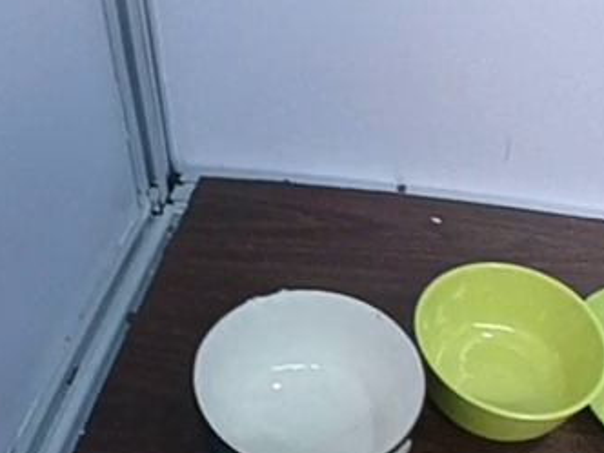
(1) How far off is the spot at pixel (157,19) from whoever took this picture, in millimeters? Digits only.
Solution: 491
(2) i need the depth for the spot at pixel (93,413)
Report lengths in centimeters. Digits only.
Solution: 33.1
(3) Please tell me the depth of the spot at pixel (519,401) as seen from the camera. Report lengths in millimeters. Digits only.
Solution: 330
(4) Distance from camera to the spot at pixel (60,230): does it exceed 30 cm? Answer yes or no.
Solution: Yes.
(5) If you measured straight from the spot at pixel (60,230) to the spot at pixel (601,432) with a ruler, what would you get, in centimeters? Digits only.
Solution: 37.9
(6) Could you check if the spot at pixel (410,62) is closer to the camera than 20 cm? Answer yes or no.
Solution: No.
